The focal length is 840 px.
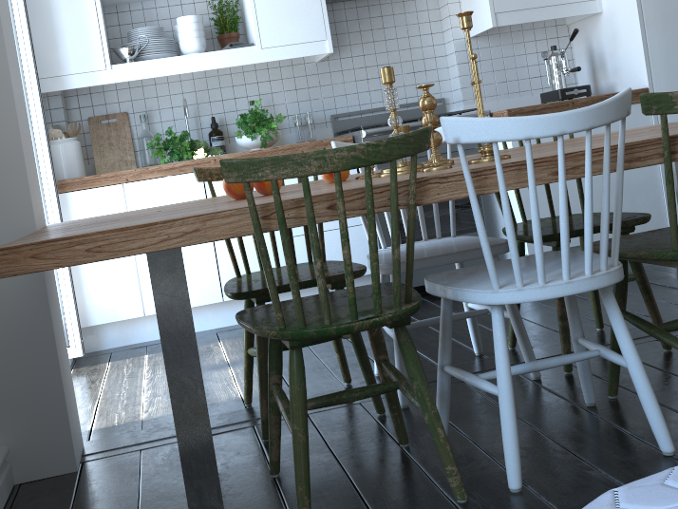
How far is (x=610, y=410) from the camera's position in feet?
7.63

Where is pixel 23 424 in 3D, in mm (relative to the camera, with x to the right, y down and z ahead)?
(-913, 491, 2425)

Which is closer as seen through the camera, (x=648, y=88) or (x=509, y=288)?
(x=509, y=288)

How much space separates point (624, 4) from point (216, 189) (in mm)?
2339

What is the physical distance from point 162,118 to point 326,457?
9.26 ft

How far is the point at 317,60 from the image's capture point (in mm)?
4713

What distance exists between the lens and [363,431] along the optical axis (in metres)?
2.45

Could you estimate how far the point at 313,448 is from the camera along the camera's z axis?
7.79ft

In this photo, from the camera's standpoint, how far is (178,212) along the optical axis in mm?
2180

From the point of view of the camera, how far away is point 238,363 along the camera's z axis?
3509 millimetres

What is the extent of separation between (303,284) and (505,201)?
2.70ft

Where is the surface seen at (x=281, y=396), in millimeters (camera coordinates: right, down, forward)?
(-140, 340, 2047)

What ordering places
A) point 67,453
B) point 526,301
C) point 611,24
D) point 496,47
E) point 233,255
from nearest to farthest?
point 526,301, point 67,453, point 233,255, point 611,24, point 496,47

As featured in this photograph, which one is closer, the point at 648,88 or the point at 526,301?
the point at 526,301

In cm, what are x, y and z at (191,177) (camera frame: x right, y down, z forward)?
(-75, -39, 417)

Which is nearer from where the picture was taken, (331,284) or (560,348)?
(331,284)

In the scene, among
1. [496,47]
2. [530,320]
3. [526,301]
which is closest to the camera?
[526,301]

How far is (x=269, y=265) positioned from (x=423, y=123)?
0.89m

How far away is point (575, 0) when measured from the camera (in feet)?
14.8

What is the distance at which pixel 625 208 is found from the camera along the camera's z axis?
434cm

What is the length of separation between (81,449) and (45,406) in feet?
0.81

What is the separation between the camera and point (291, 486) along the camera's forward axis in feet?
6.98

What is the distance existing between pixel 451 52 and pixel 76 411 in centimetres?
314
